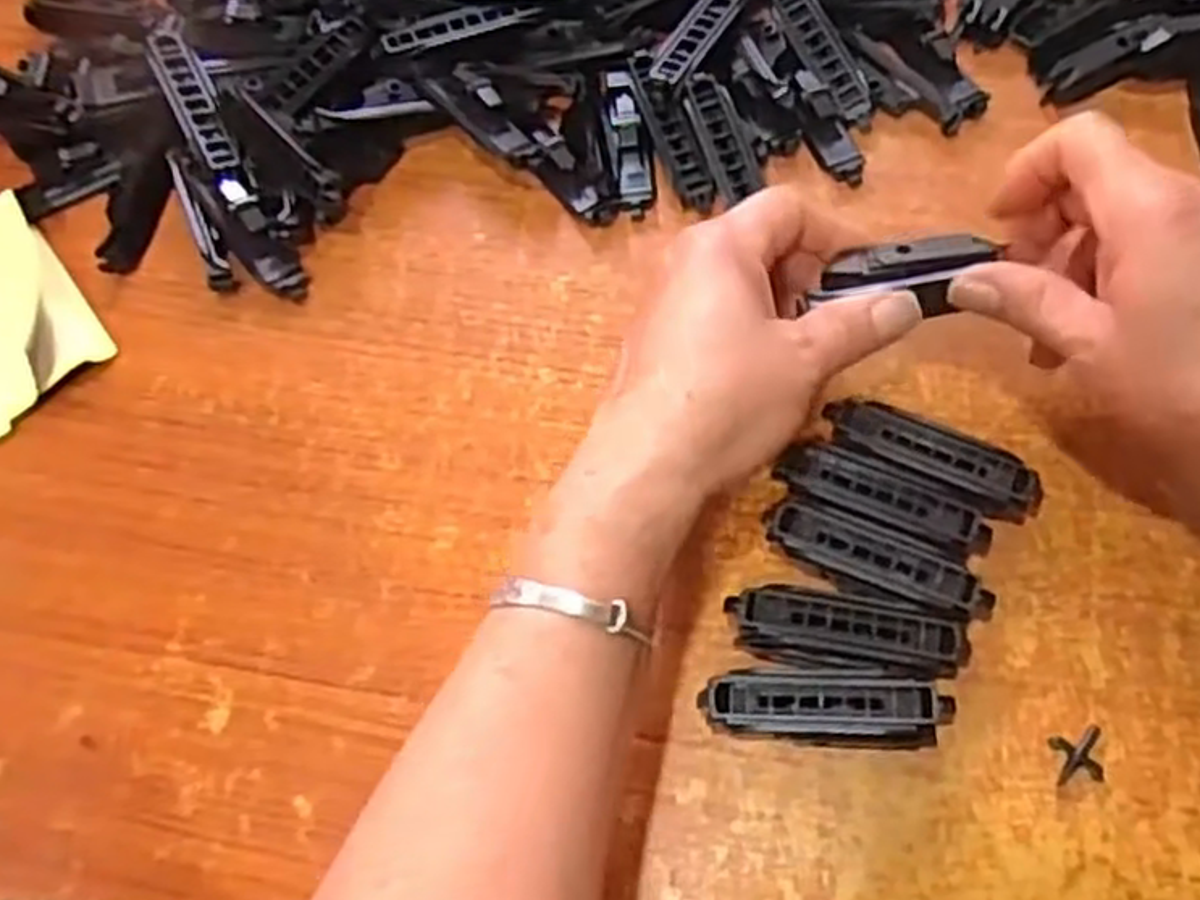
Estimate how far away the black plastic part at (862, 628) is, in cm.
38.5
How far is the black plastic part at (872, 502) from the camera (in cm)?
40.7
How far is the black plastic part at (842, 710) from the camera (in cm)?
37.1
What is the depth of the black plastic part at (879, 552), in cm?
39.6
